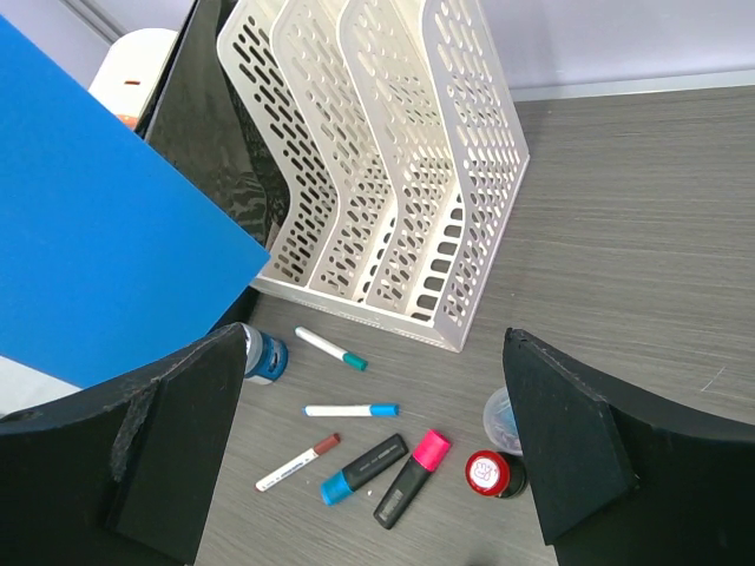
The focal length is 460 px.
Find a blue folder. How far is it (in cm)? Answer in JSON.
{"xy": [122, 262], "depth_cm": 37.6}
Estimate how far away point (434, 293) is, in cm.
54.3
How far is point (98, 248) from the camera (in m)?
0.360
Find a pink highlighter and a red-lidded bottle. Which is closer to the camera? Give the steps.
Pink highlighter: at (428, 454), depth ≈ 45.7 cm
Red-lidded bottle: at (497, 474), depth ≈ 36.8 cm
Comparison: 36.8 < 45.7
Closer to the camera: red-lidded bottle
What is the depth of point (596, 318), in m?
0.452
